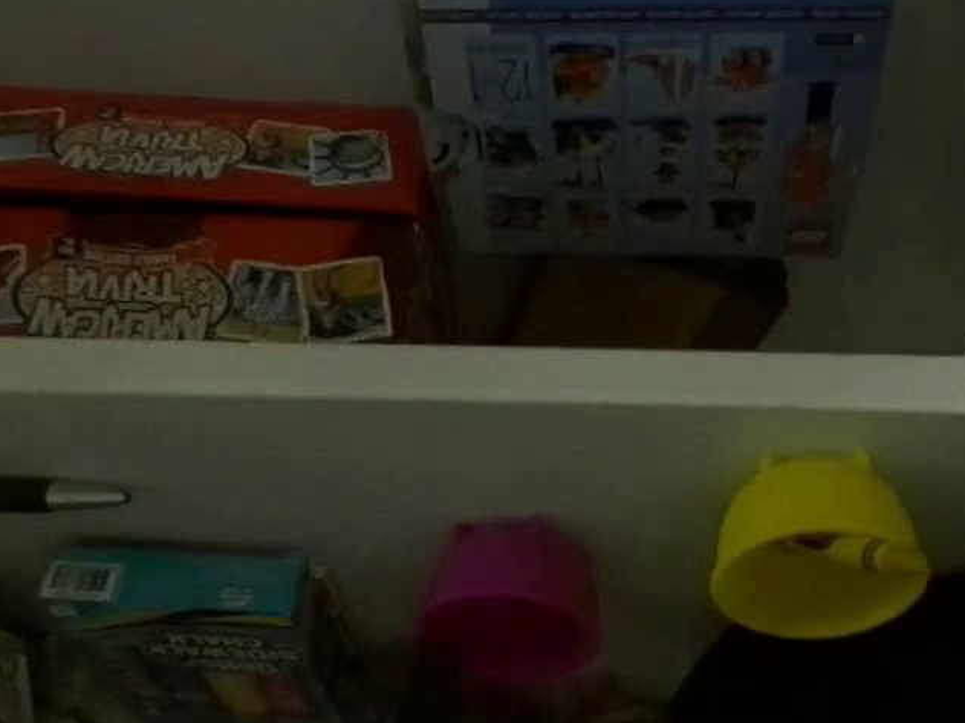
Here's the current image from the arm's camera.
Width of the yellow bowl please. (in millimeters) 55mm.
Tell me how far into the scene the crayon sits, measured from the camera. (in millimeters) 297mm.
